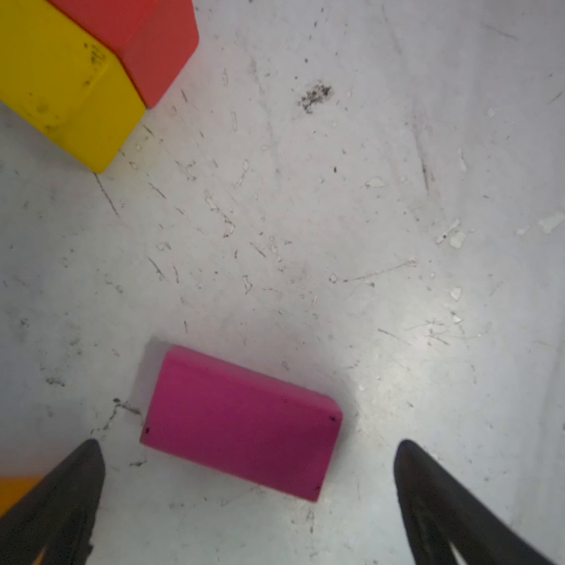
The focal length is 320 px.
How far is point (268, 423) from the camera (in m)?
0.102
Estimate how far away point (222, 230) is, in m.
0.116
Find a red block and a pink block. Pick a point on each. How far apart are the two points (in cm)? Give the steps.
Red block: pixel (149, 30), depth ≈ 9.1 cm
Pink block: pixel (230, 418), depth ≈ 10.2 cm
Gap across the image ≈ 11.1 cm
Depth gap = 10.2 − 9.1 = 1.1 cm
Straight-line distance = √(gap across the image² + depth gap²) = √(11.1² + 1.1²) = 11.2 cm
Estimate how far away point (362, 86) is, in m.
0.117
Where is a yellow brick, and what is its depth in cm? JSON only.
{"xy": [17, 45], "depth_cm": 8.7}
